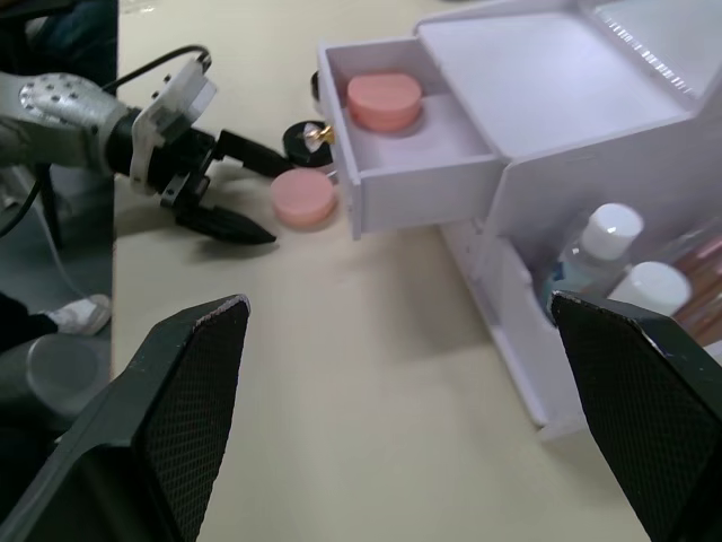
Which one is more distant from the lens: the spot at column 128, row 137 or the spot at column 370, row 523?
spot at column 128, row 137
How far is the spot at column 187, row 514 from where the picture was taken (inches)?
2.6
Guess how far the spot at column 425, row 435 is from the lens. Report lengths in inches.
10.7
need distance the spot at column 370, row 523 to the spot at column 128, row 137
Report lengths in inches.
12.3
Distance of the spot at column 489, row 268 from the lens (inches)?
11.8
Between the spot at column 652, row 267 and the spot at column 601, row 309, which is nearer the lens?
spot at column 601, row 309
